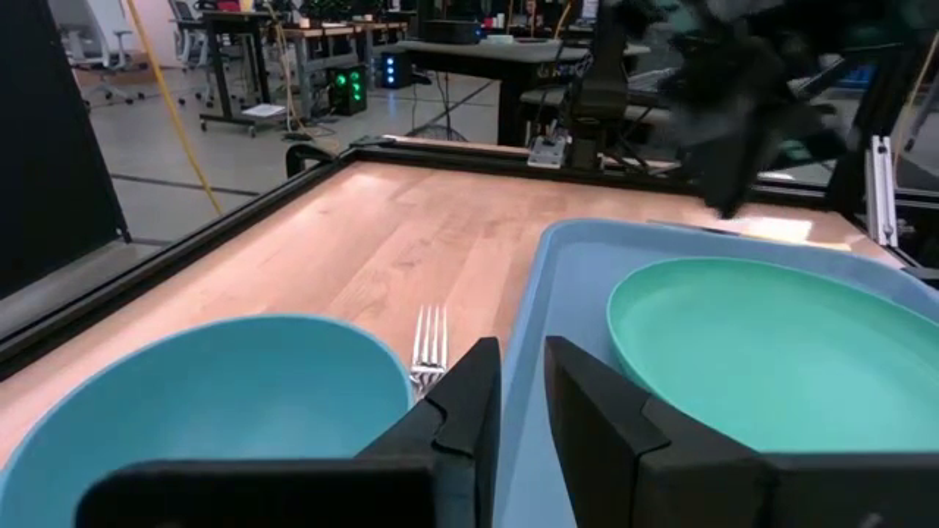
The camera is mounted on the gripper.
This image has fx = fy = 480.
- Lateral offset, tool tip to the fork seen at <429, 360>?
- 44 millimeters to the left
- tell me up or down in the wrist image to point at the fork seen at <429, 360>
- Down
